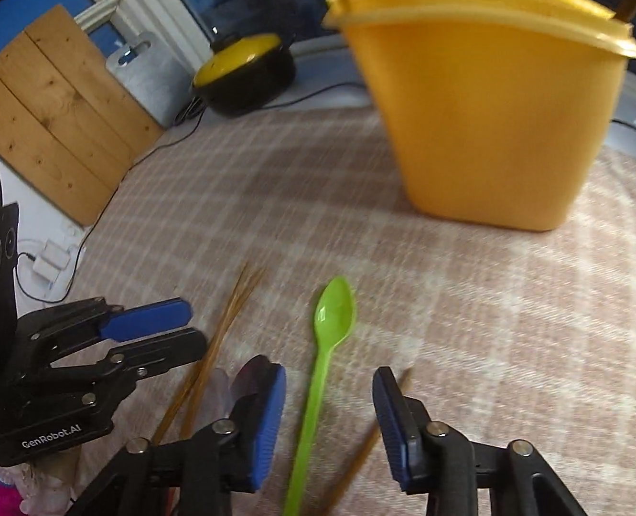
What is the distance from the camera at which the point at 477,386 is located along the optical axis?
121 mm

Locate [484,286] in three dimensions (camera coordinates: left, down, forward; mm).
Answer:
(-94, 14, 147)

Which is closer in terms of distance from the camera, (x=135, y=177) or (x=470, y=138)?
(x=470, y=138)

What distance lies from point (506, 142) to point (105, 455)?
37.8 centimetres

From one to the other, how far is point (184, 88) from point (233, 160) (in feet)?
1.367

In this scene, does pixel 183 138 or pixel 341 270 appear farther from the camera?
pixel 183 138

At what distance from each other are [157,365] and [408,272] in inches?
5.80

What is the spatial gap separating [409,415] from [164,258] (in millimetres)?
273

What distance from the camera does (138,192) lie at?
0.404 m

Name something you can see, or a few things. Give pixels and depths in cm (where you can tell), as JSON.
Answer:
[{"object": "brown chopstick", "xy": [363, 457], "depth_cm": 12.2}, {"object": "green plastic spoon", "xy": [334, 309], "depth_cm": 17.1}, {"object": "wooden board", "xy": [49, 111]}]

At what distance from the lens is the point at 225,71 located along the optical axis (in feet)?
1.060

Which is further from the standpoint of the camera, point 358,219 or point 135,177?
point 135,177

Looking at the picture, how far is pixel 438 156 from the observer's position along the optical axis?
0.442 feet

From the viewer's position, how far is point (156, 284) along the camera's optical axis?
257 millimetres

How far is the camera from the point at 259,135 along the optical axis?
0.328 meters

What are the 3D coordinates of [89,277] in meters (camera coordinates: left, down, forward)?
(0.343, 0.017, 0.343)

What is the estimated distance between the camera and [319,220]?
216mm

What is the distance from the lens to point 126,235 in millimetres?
344
